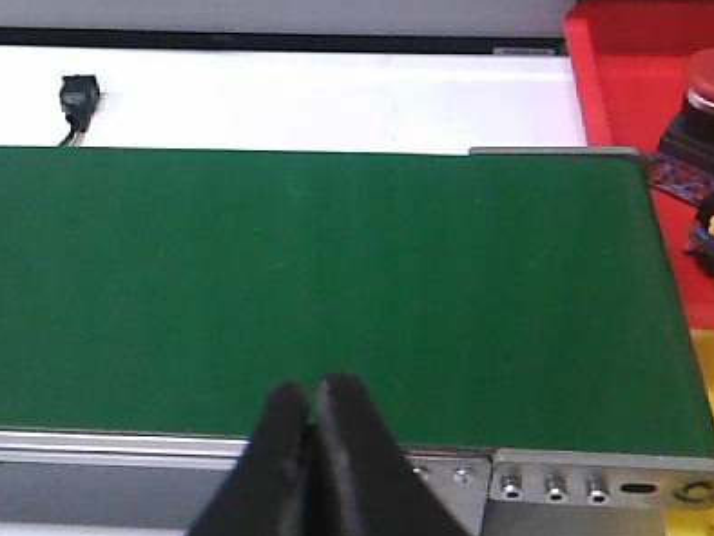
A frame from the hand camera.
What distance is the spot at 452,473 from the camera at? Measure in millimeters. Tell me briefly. Seen from the camera, the spot at 452,473 lies at a depth of 314 millimeters.
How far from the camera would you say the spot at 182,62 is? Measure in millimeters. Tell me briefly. Seen from the camera, the spot at 182,62 lies at a depth of 567 millimeters.
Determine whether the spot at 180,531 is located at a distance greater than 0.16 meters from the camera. yes
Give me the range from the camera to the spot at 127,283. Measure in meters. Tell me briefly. The spot at 127,283 is at a depth of 0.356 meters.
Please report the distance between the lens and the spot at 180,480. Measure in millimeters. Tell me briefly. From the lens, the spot at 180,480 is about 331 millimeters away.
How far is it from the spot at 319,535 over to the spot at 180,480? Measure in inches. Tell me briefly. The spot at 319,535 and the spot at 180,480 sit about 9.9 inches from each other.
